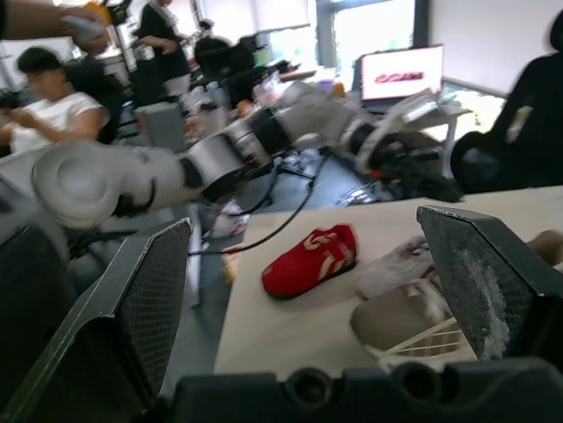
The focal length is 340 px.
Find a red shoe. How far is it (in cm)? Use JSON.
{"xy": [327, 253], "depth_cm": 49.6}
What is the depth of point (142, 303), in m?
0.068
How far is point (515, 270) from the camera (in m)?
0.063
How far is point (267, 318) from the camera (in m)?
0.470
